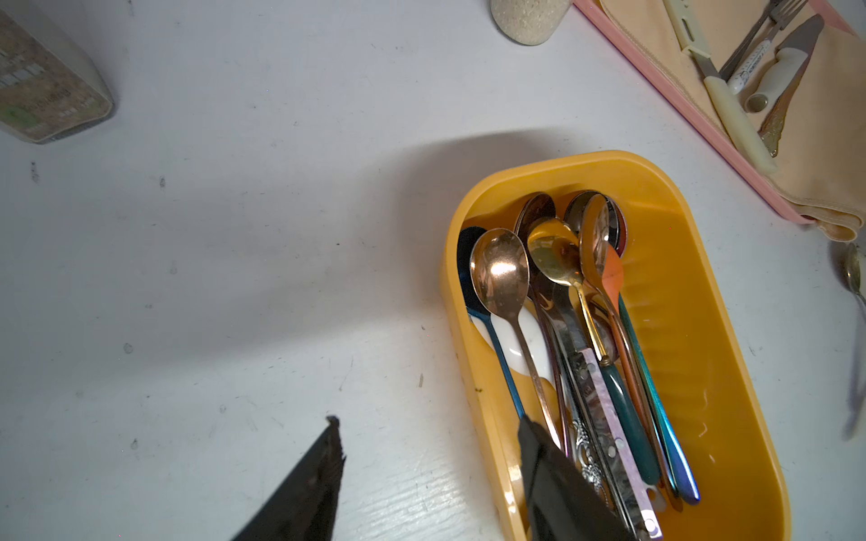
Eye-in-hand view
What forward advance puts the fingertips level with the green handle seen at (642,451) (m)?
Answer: 0.064 meters.
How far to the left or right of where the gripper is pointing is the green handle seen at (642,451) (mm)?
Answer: Right: 139 millimeters.
